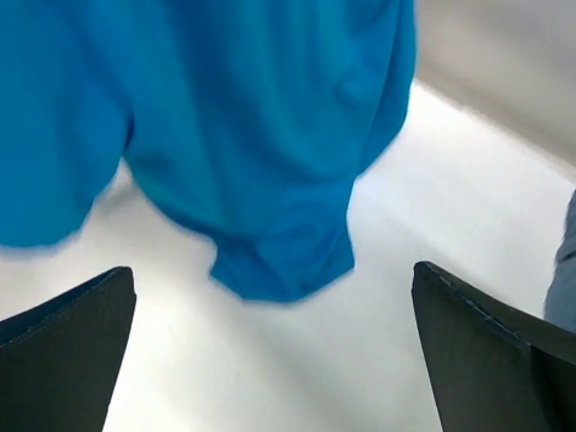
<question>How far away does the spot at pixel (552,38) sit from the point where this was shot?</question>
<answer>57.0 centimeters</answer>
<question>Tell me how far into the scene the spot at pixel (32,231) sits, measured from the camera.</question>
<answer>31.3 centimeters</answer>
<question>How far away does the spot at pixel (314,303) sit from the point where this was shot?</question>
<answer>51.6 centimeters</answer>
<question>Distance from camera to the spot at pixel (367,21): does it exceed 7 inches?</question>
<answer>Yes</answer>
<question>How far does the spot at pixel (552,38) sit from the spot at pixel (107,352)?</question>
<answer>62.6 centimeters</answer>
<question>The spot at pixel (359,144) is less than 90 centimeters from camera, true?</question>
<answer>Yes</answer>
